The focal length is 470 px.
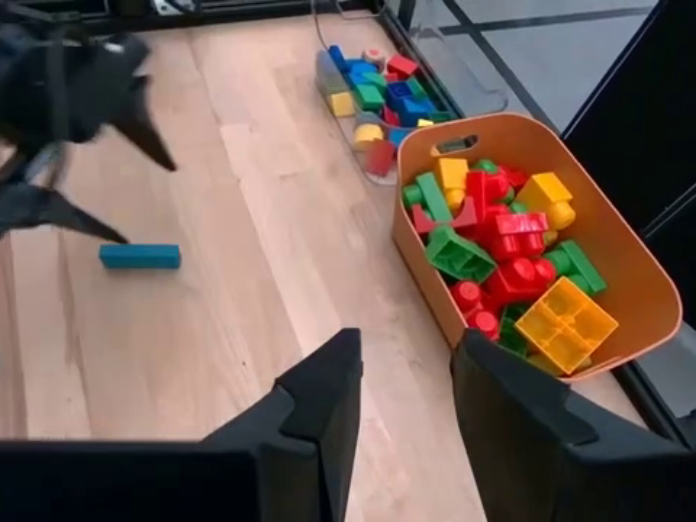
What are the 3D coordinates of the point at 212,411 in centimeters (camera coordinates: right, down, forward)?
(-12.0, 13.3, 42.0)

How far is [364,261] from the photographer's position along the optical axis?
52.2 cm

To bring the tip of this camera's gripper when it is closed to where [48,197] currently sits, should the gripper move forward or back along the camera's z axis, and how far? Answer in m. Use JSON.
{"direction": "forward", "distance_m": 0.205}

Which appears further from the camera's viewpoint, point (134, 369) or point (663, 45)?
point (663, 45)

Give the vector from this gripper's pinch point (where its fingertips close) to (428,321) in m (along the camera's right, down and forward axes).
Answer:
(0.070, 0.044, 0.384)

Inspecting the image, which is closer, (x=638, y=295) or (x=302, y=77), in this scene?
(x=638, y=295)

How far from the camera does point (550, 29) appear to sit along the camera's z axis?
2.398 m

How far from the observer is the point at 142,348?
0.441 m

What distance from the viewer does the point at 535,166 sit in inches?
20.42

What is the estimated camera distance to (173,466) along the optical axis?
0.035 meters

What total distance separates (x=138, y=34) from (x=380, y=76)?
13.69 inches

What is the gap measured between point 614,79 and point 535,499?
5.942ft

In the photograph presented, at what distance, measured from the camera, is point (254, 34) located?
707 millimetres

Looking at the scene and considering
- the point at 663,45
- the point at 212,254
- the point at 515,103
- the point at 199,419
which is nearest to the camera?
the point at 199,419

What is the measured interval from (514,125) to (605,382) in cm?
29.0

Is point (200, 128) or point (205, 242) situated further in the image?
point (200, 128)

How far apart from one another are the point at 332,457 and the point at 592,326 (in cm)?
41.7

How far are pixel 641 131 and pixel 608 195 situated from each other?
24.2 cm

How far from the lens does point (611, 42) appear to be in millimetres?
2398

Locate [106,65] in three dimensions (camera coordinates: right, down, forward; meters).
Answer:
(-0.156, -0.126, 0.308)

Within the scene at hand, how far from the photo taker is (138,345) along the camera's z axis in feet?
1.450

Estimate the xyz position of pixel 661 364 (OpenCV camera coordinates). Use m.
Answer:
(1.000, 0.330, 1.440)

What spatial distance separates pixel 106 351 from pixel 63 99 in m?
0.234

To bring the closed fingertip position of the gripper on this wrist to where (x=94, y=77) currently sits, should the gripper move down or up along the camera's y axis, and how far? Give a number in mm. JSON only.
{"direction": "up", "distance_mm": 136}

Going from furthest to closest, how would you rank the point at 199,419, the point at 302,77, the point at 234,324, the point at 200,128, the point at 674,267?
the point at 674,267 > the point at 302,77 > the point at 200,128 > the point at 234,324 > the point at 199,419

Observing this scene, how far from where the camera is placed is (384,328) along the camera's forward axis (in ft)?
1.583

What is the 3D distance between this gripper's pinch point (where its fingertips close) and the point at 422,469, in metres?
0.353
